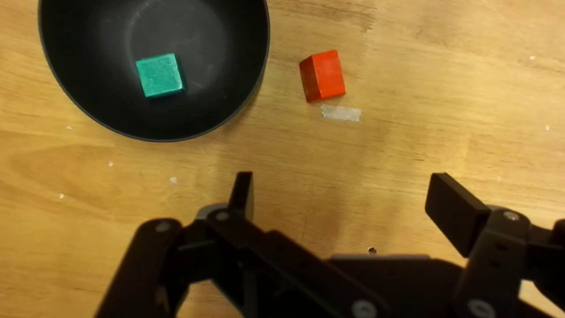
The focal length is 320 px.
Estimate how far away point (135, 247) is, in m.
0.096
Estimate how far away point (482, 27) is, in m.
0.342
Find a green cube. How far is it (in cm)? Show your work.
Location: (157, 67)
Edges: (154, 56), (165, 94)
Span in pixels = √((165 - 154)² + (94 - 56)²) = 40 px
Physical span ≈ 3.5 cm
Depth = focal length × physical span / span in pixels = 320 × 3.5 / 40 = 28.0 cm
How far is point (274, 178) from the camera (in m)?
0.345
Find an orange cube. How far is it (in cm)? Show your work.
Location: (320, 66)
Edges: (317, 54), (326, 97)
Span in pixels = √((326 - 317)² + (97 - 54)²) = 44 px
Physical span ≈ 4.1 cm
Depth = focal length × physical span / span in pixels = 320 × 4.1 / 44 = 29.8 cm
